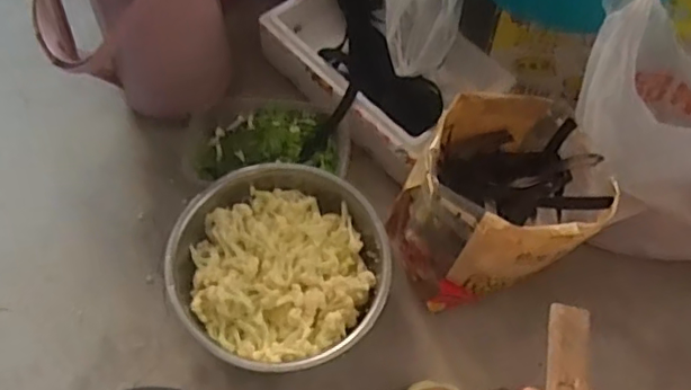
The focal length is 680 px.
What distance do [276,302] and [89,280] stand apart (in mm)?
240

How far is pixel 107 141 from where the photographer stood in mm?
896

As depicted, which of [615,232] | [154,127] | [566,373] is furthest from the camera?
[154,127]

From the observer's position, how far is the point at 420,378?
2.596 ft

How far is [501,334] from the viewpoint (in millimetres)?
814

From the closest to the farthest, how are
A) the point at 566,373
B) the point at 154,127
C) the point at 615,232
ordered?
the point at 566,373, the point at 615,232, the point at 154,127

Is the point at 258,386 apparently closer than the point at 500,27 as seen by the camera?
Yes

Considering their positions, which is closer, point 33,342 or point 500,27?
point 33,342

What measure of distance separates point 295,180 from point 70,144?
0.30 meters

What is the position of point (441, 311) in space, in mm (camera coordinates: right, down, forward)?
(115, 139, 816)

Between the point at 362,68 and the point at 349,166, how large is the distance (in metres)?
0.13

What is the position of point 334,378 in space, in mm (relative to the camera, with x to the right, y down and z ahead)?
(-12, 209, 782)

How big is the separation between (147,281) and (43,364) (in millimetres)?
145

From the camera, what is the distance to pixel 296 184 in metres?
0.85

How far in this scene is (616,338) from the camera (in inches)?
31.67

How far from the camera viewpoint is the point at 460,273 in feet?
2.43

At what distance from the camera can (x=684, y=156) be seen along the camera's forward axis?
64.8 cm

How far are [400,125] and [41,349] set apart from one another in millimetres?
500

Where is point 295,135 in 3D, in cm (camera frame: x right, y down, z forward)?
(-6.5, -7.6, 88.5)

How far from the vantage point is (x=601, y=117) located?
684 mm

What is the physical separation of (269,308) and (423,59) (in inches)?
13.81

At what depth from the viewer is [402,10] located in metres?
0.84

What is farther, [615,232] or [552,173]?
[615,232]
